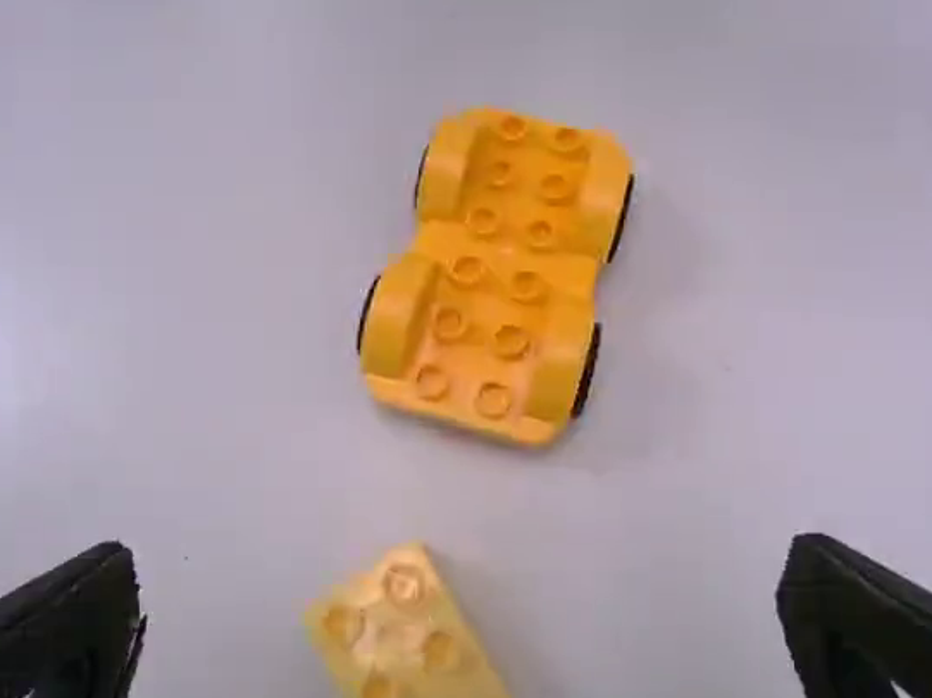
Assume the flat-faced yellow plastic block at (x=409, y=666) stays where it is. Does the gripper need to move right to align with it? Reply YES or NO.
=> NO
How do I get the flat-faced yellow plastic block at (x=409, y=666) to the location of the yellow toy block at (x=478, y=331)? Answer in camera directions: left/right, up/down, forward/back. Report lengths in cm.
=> 2 centimeters to the right, then 8 centimeters up, then 2 centimeters forward
